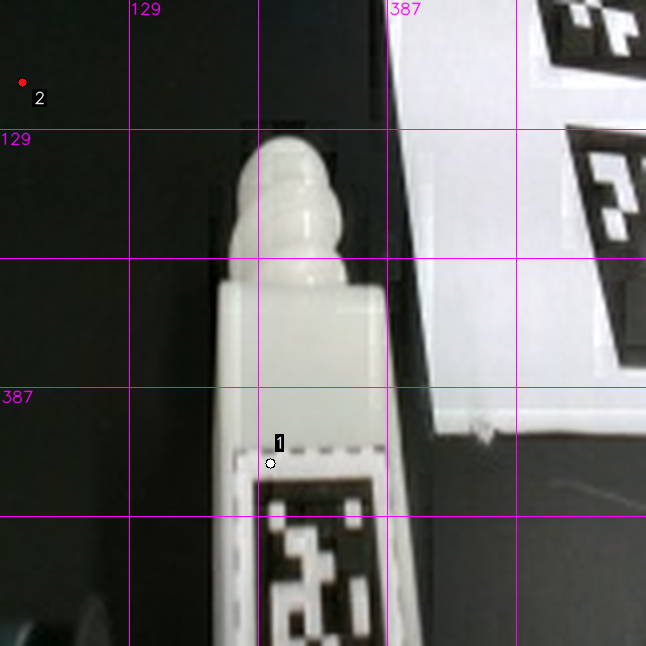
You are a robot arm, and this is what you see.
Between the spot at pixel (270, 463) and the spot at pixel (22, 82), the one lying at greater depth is the spot at pixel (22, 82).
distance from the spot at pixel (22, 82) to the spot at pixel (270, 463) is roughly 97 mm
